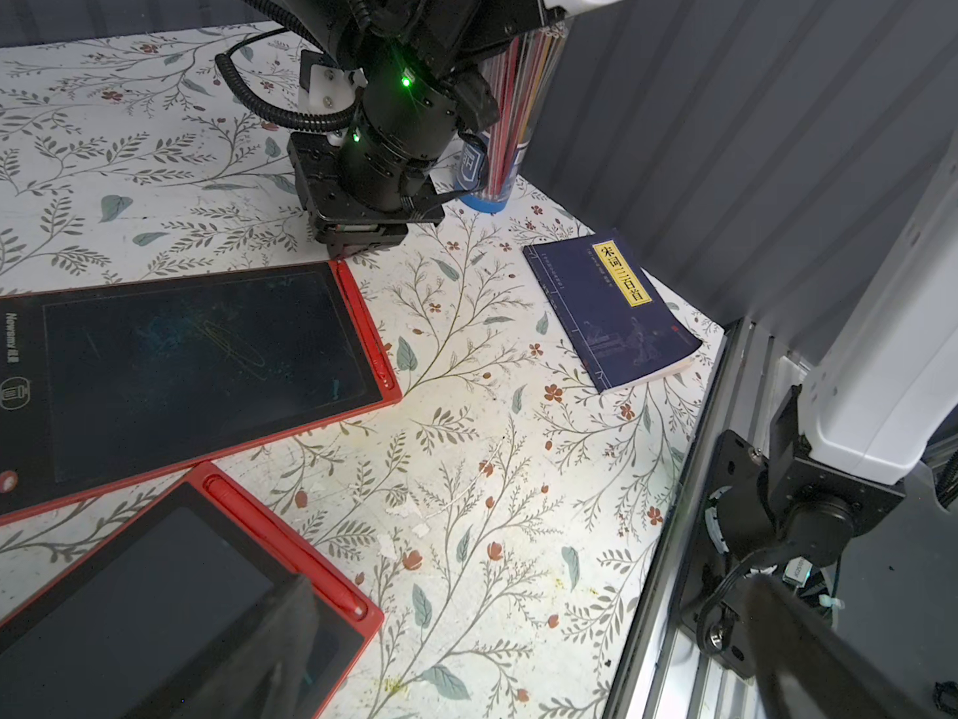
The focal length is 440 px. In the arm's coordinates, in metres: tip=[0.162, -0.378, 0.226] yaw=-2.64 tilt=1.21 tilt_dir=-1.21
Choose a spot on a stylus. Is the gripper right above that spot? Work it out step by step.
Stylus: at (235, 503)
Where the gripper would land: (392, 693)
Gap right in the picture ≈ -0.110 m
Gap up in the picture ≈ 0.082 m
Picture right, in the arm's axes = (cos(yaw), sin(yaw)) = (cos(-2.64), sin(-2.64)) = (-0.877, -0.481)
Picture up, in the arm's axes = (-sin(yaw), cos(yaw)) = (0.481, -0.877)
Move = gap right * picture right + gap up * picture up = -0.110 * (-0.877, -0.481) + 0.082 * (0.481, -0.877) = (0.136, -0.019) m
Target = tip + move = (0.162, -0.378) + (0.136, -0.019) = (0.298, -0.397) m
Distance to move = sqrt(0.136^2 + (-0.019)^2) = 0.137 m
Lined up (within 0.02 m)? 0.137 >= 0.02, so no
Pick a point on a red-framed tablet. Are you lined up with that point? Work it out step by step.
Red-framed tablet: at (135, 380)
Where the gripper would land: (392, 693)
Gap right in the picture ≈ -0.193 m
Gap up in the picture ≈ 0.146 m
Picture right, in the arm's axes = (cos(yaw), sin(yaw)) = (cos(-2.64), sin(-2.64)) = (-0.877, -0.481)
Picture up, in the arm's axes = (-sin(yaw), cos(yaw)) = (0.481, -0.877)
Move = gap right * picture right + gap up * picture up = -0.193 * (-0.877, -0.481) + 0.146 * (0.481, -0.877) = (0.239, -0.035) m
Target = tip + move = (0.162, -0.378) + (0.239, -0.035) = (0.401, -0.413) m
Distance to move = sqrt(0.239^2 + (-0.035)^2) = 0.242 m
Lined up (within 0.02 m)? 0.242 >= 0.02, so no
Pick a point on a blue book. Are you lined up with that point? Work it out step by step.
Blue book: at (632, 344)
Where the gripper would land: (392, 693)
Gap right in the picture ≈ 0.190 m
Gap up in the picture ≈ 0.278 m
Picture right, in the arm's axes = (cos(yaw), sin(yaw)) = (cos(-2.64), sin(-2.64)) = (-0.877, -0.481)
Picture up, in the arm's axes = (-sin(yaw), cos(yaw)) = (0.481, -0.877)
Move = gap right * picture right + gap up * picture up = 0.190 * (-0.877, -0.481) + 0.278 * (0.481, -0.877) = (-0.033, -0.335) m
Target = tip + move = (0.162, -0.378) + (-0.033, -0.335) = (0.129, -0.713) m
Distance to move = sqrt((-0.033)^2 + (-0.335)^2) = 0.337 m
Lined up (within 0.02 m)? 0.337 >= 0.02, so no
